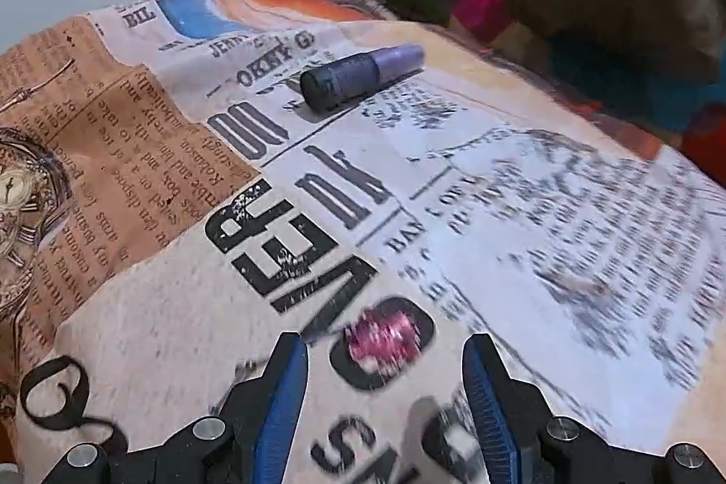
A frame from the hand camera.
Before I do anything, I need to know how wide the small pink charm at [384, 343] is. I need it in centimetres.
roughly 2.7 cm
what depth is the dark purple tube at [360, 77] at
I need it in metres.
Somewhere near 0.244 m.
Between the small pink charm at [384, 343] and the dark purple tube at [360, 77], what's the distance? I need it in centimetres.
That's roughly 16.0 cm.
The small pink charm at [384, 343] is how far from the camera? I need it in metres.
The camera is 0.160 m from the small pink charm at [384, 343].
